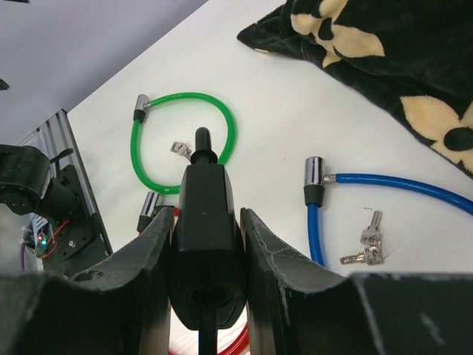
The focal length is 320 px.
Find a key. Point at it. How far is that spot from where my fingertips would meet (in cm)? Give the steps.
Where the fingertips would meet: at (209, 214), depth ≈ 15.0 cm
Key: at (370, 234), depth ≈ 33.7 cm
Ahead = object depth − fingertip depth = 33.7 − 15.0 = 18.7 cm
Right of the fingertips ≈ 16.8 cm
Down from the fingertips ≈ 4.3 cm
Total distance = √(ahead² + right² + down²) = √(18.7² + 16.8² + 4.3²) = 25.5 cm
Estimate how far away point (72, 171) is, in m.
0.605
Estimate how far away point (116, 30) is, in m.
0.712
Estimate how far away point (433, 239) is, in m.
0.313
